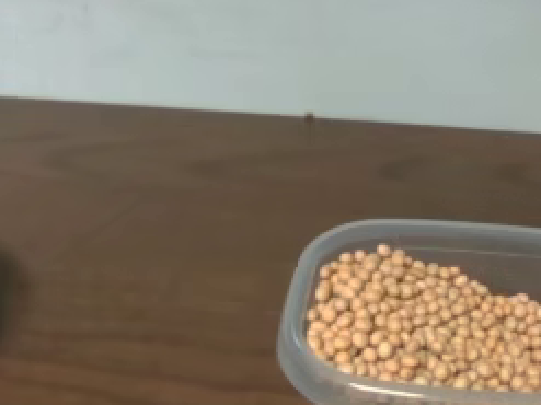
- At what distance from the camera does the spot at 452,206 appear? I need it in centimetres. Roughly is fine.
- about 49 cm
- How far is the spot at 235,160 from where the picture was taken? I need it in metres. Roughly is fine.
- about 0.56 m
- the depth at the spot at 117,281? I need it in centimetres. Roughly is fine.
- about 43 cm
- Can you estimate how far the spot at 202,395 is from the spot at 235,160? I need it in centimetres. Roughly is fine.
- about 25 cm
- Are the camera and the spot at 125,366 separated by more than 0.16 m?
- yes
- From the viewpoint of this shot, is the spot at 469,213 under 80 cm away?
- yes
